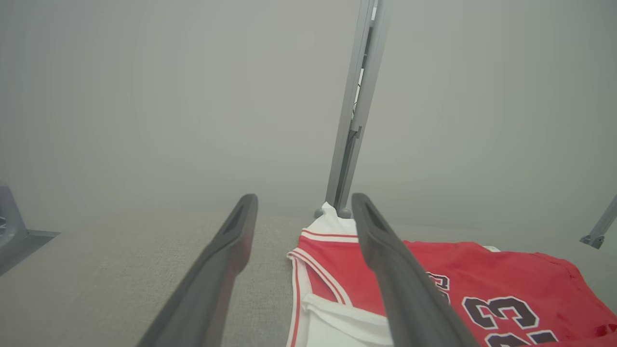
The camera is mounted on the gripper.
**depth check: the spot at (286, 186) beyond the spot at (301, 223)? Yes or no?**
yes

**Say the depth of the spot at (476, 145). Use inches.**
27.6

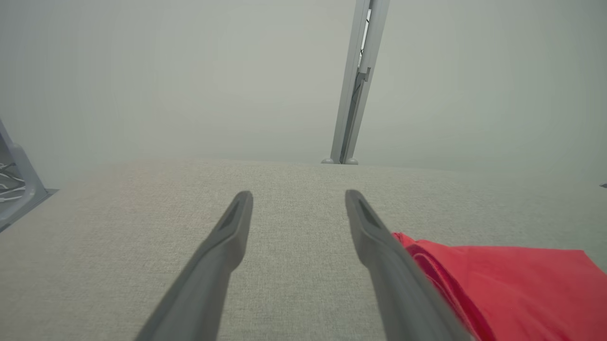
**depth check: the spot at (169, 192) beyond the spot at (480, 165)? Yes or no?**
no

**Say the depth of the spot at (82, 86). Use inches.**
23.8

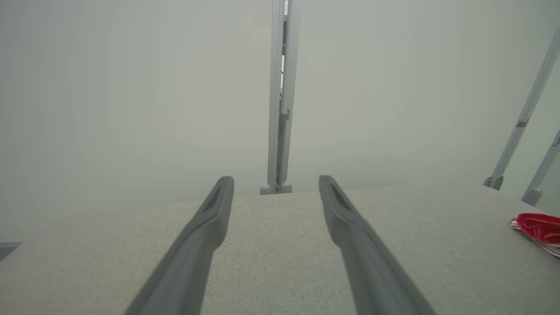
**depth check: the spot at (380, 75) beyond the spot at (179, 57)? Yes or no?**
yes

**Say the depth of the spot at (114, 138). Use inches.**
24.5

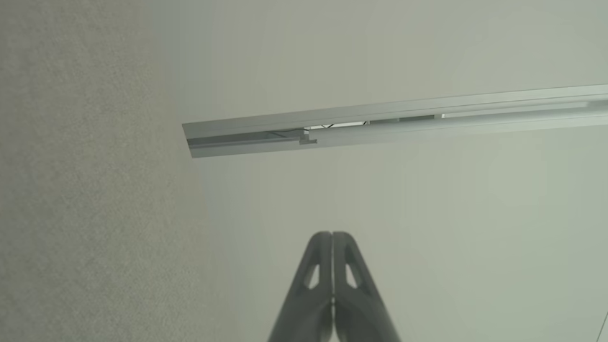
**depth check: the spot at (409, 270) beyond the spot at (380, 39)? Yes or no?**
yes

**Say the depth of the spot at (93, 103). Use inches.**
9.3

